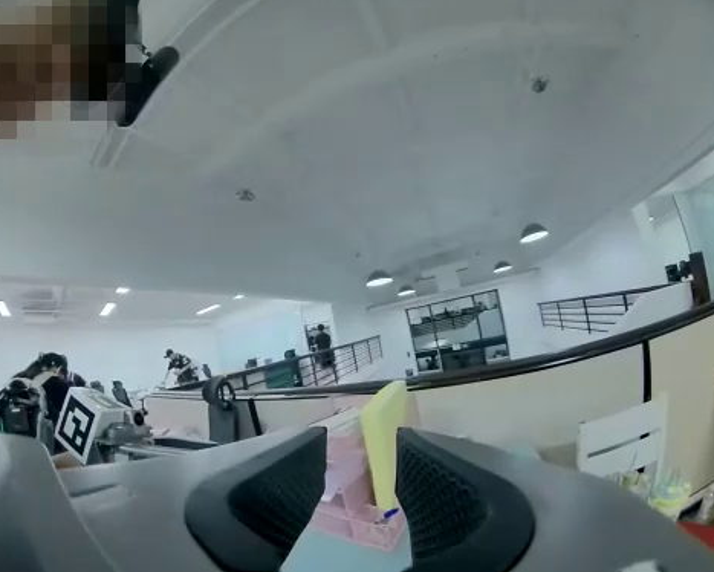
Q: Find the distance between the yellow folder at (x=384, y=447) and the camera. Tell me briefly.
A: About 0.4 m from the camera.
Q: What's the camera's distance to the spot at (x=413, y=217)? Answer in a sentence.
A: It's 4.8 m away.
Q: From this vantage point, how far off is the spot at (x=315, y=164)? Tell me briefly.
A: Estimated at 3.0 m.
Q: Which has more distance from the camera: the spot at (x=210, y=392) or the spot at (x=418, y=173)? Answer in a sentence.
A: The spot at (x=418, y=173) is further.
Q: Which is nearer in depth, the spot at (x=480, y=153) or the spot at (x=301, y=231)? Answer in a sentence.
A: That's the spot at (x=480, y=153).
